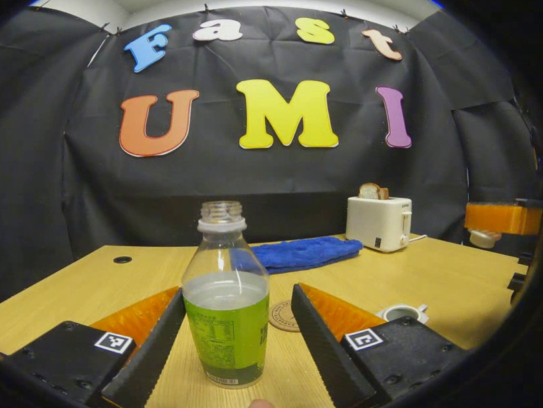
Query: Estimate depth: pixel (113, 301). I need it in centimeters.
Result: The depth is 22 cm.
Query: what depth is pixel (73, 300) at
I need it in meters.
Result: It's roughly 0.18 m from the lens.
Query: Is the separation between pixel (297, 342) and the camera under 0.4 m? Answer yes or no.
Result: Yes.
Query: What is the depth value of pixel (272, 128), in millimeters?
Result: 611 mm or so.
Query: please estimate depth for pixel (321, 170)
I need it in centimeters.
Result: I'd say 65 cm.
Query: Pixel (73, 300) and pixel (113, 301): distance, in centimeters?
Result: They're about 7 cm apart.
